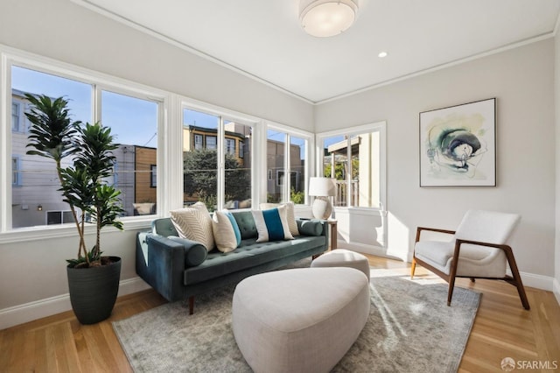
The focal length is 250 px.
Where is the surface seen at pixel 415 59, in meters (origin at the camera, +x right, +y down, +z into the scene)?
(1.76, -1.66, 3.23)

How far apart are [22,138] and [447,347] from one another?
3.70 metres

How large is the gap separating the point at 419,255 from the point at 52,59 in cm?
407

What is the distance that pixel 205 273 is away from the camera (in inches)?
84.9

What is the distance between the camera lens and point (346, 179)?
4477mm

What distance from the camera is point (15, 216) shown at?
207 centimetres

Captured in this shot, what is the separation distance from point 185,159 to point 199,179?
30 centimetres

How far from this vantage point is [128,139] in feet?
8.79

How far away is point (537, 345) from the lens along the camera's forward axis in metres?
1.75

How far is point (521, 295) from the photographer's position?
7.41 feet

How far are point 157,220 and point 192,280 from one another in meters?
0.84

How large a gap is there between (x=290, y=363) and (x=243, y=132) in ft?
10.4

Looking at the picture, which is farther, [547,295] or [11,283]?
[547,295]

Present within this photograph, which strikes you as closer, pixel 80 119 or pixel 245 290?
pixel 245 290

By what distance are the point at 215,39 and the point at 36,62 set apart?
1.65m

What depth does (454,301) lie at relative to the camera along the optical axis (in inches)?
94.0

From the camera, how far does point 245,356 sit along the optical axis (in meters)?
1.49

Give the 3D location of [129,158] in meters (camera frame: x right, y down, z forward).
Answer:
(-1.63, -0.31, 2.70)

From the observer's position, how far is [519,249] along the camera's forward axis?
2867 millimetres

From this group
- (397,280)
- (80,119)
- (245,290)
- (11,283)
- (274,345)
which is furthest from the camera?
(397,280)

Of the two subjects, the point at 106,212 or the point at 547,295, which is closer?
the point at 106,212

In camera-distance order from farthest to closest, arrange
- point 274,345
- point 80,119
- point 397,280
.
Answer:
point 397,280, point 80,119, point 274,345

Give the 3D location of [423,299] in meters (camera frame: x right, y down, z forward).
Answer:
(1.42, 1.11, 2.44)
